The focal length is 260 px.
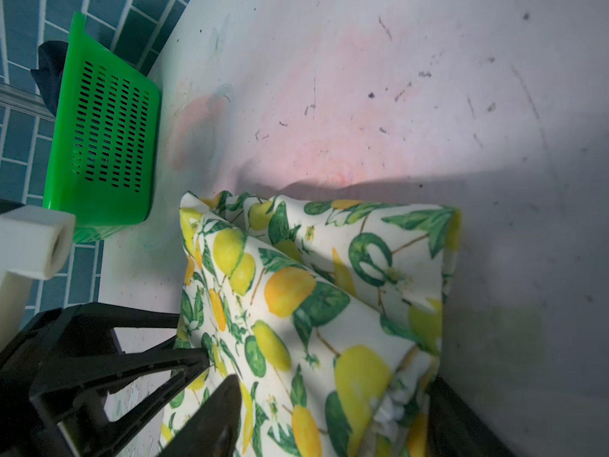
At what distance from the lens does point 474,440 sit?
0.059 metres

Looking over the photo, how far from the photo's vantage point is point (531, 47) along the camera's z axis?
79 millimetres

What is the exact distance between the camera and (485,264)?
0.081 meters

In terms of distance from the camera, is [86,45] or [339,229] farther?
[86,45]

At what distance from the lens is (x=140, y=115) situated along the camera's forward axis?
0.368m

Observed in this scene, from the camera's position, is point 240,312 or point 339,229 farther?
point 240,312

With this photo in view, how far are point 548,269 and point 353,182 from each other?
0.079 m

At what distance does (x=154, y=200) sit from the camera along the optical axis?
0.355 m

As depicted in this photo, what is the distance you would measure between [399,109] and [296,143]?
0.066 m

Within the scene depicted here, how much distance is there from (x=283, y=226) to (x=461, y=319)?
3.20 inches

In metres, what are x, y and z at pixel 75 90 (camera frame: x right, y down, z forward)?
(-0.256, -0.144, 0.313)

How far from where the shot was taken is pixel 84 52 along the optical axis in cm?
32.6

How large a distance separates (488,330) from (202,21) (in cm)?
36.9

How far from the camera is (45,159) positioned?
615 mm

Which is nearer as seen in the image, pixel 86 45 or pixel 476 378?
pixel 476 378

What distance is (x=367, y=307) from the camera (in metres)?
0.081

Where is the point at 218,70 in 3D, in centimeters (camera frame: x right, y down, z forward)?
(-8.0, -13.8, 25.2)
